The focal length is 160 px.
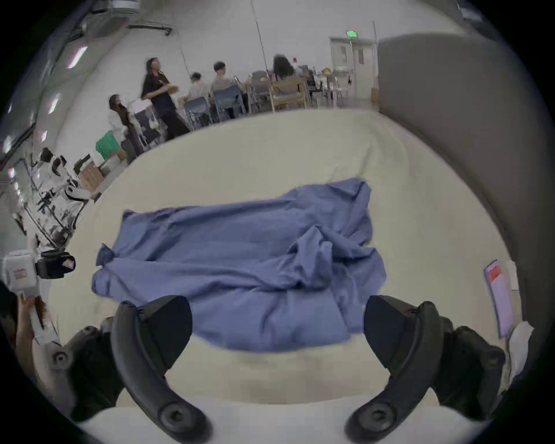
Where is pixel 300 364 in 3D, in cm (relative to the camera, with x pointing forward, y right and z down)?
(14.5, 2.7, 16.8)

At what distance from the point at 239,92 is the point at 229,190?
2852 millimetres

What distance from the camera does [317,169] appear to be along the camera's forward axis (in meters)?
0.387

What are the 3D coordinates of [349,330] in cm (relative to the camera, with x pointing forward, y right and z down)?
(15.2, 8.4, 12.5)

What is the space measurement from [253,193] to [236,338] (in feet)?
0.935

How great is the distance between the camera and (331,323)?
0.153 meters

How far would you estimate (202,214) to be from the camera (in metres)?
0.303

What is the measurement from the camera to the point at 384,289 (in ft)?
0.605

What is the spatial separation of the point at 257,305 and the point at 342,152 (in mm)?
444

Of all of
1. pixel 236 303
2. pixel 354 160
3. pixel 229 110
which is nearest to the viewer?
pixel 236 303

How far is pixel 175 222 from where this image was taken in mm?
302

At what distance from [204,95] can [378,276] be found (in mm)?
3545

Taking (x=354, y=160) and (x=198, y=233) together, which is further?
(x=354, y=160)

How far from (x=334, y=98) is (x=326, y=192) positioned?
284.3 centimetres

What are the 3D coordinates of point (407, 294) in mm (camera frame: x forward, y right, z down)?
(169, 183, 102)

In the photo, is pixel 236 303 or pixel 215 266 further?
pixel 215 266

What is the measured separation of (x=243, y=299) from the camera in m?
0.198

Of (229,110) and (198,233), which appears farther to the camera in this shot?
(229,110)

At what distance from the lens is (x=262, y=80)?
2596 mm

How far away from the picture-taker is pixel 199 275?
233mm

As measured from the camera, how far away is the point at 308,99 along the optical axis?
2.289 m

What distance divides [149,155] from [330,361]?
1478 millimetres

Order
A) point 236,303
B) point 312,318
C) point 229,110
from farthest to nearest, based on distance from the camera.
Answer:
point 229,110, point 236,303, point 312,318
